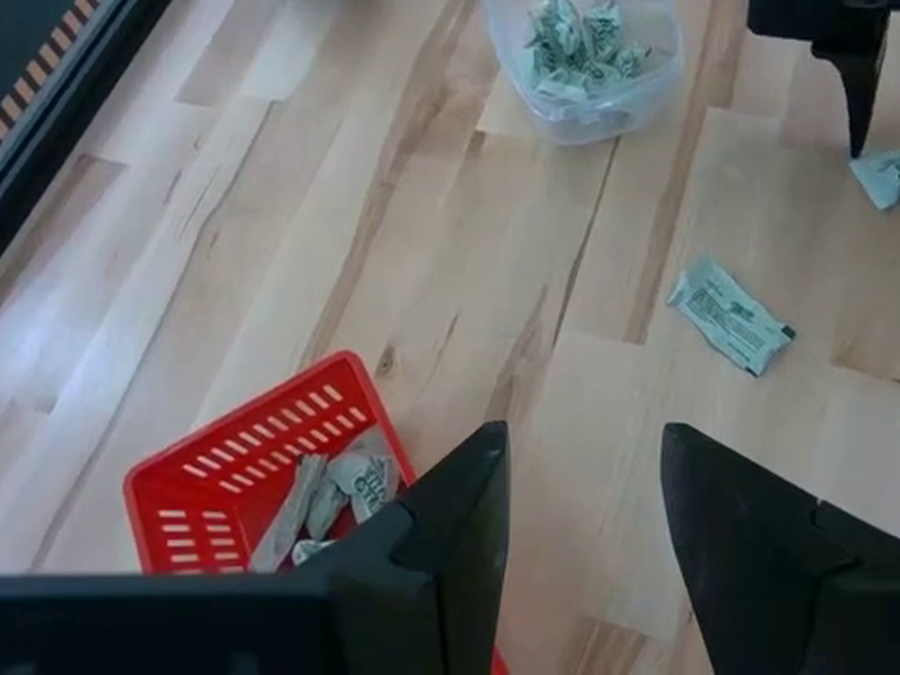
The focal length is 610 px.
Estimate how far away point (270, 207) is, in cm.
36.9
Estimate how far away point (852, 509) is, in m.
0.27
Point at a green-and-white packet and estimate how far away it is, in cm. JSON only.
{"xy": [734, 319], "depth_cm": 30.0}
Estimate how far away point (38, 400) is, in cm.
34.0
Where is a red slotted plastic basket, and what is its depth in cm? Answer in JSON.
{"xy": [209, 490], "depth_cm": 28.3}
